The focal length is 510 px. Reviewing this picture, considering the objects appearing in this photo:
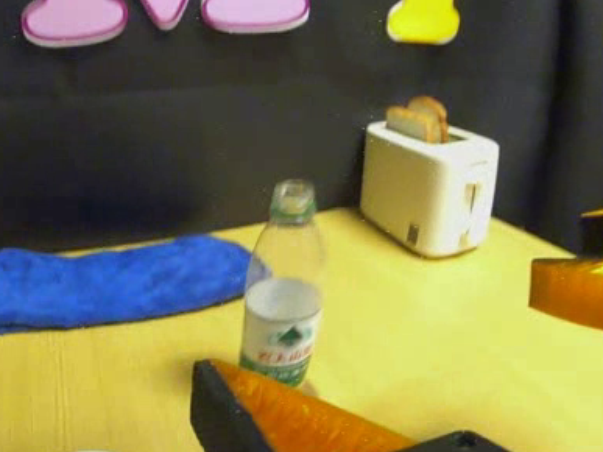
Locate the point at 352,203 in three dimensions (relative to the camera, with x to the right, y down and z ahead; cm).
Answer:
(8.5, -3.8, 81.5)

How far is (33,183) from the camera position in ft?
1.74

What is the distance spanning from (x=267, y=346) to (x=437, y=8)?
0.61 metres

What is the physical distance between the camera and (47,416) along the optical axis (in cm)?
36.8

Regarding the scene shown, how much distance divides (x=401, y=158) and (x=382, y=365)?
32.1cm

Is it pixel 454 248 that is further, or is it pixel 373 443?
pixel 454 248

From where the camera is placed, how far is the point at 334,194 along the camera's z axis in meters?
0.78

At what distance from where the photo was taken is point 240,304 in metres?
0.58

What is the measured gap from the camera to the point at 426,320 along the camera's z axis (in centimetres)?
56.3

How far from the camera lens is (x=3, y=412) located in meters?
0.36

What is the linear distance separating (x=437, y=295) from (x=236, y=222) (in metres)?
0.31

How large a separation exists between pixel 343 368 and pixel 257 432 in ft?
1.26

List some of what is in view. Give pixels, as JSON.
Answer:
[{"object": "pale wooden table", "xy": [458, 353]}]

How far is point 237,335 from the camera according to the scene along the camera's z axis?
0.52 m

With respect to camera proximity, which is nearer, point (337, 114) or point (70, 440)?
point (70, 440)

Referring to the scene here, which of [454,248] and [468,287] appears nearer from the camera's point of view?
[468,287]

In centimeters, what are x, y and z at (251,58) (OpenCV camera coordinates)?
(-5.2, -23.1, 58.7)

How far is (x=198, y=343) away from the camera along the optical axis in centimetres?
50.1
